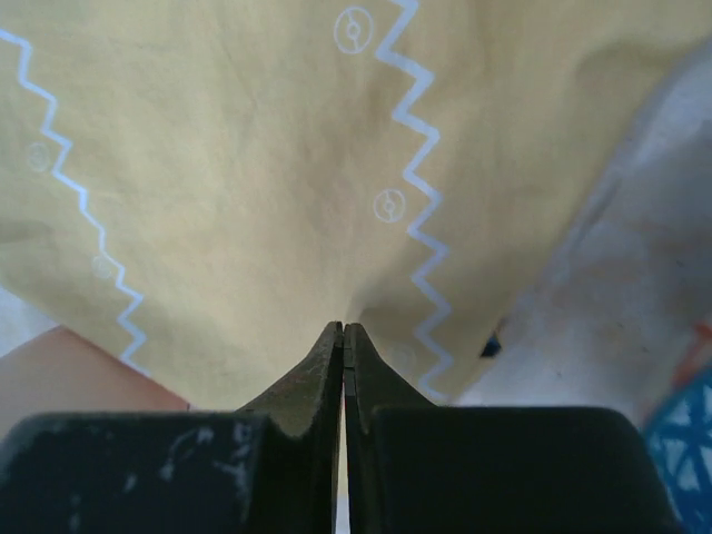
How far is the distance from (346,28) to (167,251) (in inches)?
4.28

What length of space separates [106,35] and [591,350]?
18.2 centimetres

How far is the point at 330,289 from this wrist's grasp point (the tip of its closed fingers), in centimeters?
1.5

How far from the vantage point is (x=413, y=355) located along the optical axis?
14.3 centimetres

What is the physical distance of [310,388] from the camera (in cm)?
8.9

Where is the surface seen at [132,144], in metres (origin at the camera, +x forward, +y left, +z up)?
(0.149, 0.077, 0.044)

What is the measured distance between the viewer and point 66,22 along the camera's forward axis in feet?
0.446

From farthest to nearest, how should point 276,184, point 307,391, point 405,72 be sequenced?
point 276,184, point 405,72, point 307,391

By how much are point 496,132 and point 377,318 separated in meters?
0.069

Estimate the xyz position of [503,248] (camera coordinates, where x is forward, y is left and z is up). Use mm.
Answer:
(122, -41, 6)

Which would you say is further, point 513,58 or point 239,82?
point 239,82

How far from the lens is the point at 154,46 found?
130 millimetres

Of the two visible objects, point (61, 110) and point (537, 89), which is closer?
point (537, 89)

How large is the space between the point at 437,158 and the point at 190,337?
0.427 feet

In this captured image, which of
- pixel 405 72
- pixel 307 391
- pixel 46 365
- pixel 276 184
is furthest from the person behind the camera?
pixel 46 365

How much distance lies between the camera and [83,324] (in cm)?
19.8

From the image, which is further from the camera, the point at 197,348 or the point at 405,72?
the point at 197,348

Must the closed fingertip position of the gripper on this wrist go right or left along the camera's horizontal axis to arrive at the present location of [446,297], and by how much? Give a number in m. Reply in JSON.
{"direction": "right", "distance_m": 0.032}

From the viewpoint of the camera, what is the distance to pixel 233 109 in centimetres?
13.1

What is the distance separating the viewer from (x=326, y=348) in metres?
0.114

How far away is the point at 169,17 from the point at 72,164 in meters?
0.074

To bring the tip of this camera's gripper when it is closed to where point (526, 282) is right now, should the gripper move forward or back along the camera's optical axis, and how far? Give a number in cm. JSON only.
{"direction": "back", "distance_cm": 2.2}

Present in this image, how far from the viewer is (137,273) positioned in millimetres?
181

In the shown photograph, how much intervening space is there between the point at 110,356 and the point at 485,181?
0.178m

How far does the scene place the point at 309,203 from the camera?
0.141 meters

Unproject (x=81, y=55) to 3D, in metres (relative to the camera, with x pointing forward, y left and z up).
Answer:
(0.140, 0.089, 0.070)

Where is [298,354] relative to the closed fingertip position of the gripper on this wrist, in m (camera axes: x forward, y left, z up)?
(0.027, 0.019, -0.014)
